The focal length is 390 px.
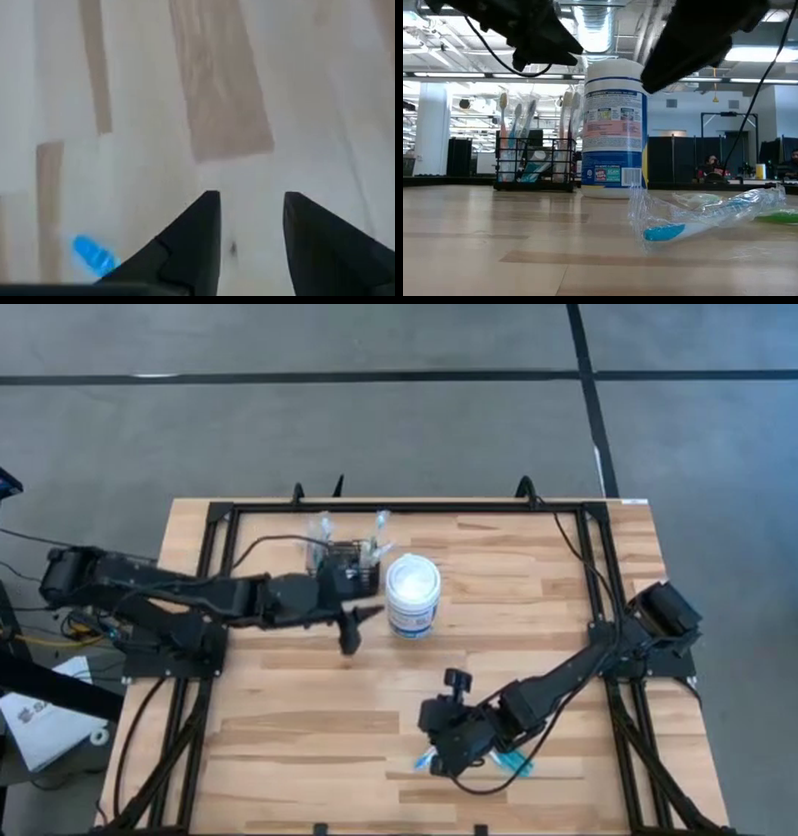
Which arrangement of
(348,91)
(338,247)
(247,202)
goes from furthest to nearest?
(348,91), (247,202), (338,247)

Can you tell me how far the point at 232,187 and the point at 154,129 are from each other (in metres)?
0.055

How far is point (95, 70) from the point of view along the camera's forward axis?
0.236 metres

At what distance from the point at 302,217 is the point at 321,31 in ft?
0.626

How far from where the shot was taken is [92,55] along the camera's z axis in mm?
240

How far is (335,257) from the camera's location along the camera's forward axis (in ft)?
0.224

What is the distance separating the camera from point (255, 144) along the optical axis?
0.722 feet

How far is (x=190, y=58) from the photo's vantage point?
0.781 ft

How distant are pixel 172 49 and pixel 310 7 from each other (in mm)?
96

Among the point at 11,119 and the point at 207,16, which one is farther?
the point at 207,16

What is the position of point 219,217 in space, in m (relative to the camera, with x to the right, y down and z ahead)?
(0.005, 0.016, 0.089)

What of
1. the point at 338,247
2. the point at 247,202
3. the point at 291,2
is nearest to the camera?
the point at 338,247

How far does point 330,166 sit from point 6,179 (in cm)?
18.0

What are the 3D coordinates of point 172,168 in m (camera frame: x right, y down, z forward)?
(-0.014, 0.012, 0.216)

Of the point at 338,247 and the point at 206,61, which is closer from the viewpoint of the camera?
the point at 338,247

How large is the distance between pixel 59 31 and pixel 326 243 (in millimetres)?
225

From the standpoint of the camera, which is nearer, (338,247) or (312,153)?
(338,247)

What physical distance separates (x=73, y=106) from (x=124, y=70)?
3.7 centimetres

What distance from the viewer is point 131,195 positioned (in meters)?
0.211

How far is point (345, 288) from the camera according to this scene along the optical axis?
0.214 feet

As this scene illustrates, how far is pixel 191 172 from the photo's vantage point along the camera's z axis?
215mm

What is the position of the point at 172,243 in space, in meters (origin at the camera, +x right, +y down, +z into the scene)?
(-0.005, 0.018, 0.073)

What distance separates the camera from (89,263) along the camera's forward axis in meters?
0.200
